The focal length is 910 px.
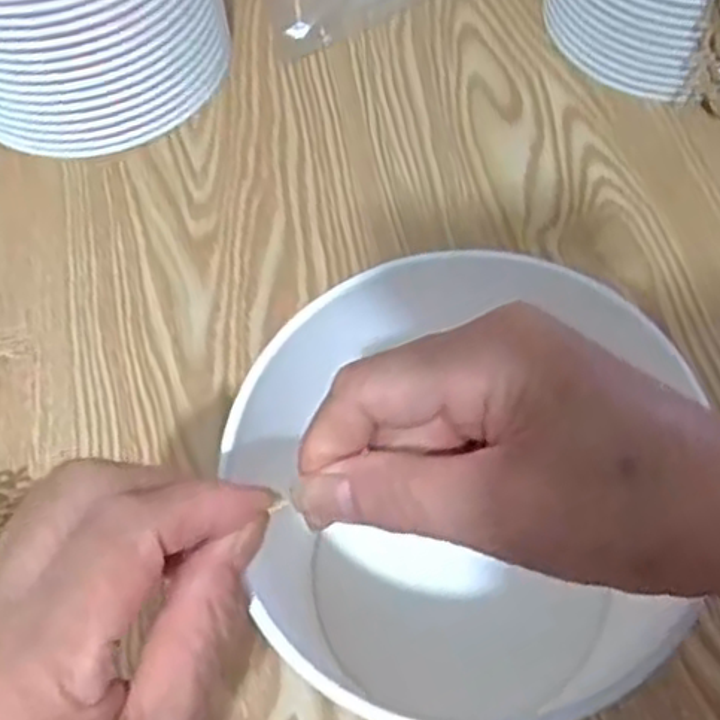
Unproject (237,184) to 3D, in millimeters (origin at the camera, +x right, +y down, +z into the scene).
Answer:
(-70, -104, 535)

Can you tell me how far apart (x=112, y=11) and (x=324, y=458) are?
0.335 m

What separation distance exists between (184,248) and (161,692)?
31.5 cm

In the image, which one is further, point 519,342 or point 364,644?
point 364,644

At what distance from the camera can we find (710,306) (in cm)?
48.0

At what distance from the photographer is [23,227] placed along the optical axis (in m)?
0.530

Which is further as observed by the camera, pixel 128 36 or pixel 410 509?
pixel 128 36

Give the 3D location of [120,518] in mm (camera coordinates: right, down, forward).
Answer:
(-57, 37, 233)

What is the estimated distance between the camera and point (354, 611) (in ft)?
1.348

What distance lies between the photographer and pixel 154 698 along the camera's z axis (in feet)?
0.783

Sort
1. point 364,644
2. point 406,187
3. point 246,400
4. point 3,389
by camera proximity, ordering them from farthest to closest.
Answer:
point 406,187 → point 3,389 → point 364,644 → point 246,400

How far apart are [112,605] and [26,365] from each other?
29.0 cm

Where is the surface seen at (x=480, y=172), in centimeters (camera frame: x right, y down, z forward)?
(7.2, -11.3, 53.0)

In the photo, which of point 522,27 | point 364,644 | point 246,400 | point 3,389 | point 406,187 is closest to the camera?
point 246,400

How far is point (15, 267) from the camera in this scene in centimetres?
51.7

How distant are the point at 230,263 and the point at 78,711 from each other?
0.319 meters

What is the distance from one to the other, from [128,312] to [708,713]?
13.35 inches

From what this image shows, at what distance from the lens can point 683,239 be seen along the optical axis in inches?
19.64

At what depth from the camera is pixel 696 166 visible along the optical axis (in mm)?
525

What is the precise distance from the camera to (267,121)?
0.557 meters

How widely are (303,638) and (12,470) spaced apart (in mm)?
163

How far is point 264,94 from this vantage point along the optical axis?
567 mm
